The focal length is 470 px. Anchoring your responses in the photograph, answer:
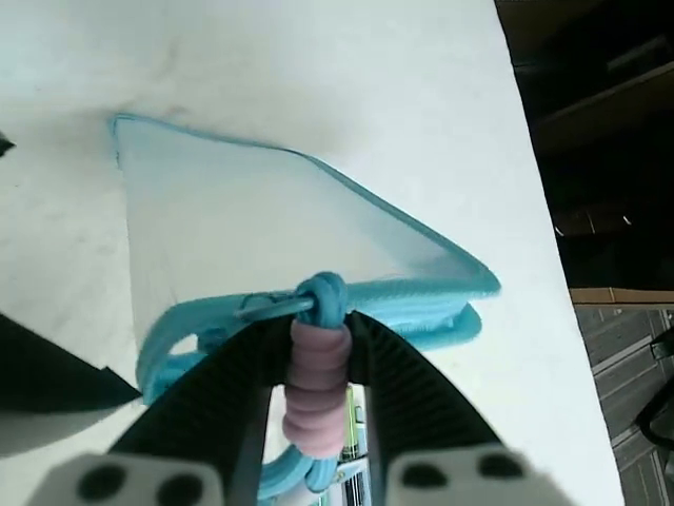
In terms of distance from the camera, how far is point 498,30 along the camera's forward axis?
0.418 metres

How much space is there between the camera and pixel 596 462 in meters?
0.419

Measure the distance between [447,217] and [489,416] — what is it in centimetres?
16.0

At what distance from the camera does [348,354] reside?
12.3 cm

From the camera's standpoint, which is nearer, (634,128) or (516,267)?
(516,267)

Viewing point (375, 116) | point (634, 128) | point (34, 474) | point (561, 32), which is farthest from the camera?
point (561, 32)

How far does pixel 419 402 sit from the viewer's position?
0.097 metres

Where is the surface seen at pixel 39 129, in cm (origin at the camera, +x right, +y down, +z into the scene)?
(-17.0, -6.8, 26.2)

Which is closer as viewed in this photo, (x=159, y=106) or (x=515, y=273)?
(x=159, y=106)

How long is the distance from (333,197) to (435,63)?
15.0cm

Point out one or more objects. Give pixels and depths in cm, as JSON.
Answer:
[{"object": "pouch", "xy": [264, 233], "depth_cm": 30.9}]

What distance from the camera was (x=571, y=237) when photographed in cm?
100.7

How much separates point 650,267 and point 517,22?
647 mm

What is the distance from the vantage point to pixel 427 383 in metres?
0.103

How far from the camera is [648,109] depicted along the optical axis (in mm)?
886

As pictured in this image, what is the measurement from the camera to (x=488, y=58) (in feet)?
1.341

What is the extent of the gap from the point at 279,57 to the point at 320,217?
11.4 centimetres

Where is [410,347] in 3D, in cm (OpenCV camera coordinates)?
(1.6, 2.3, 11.8)
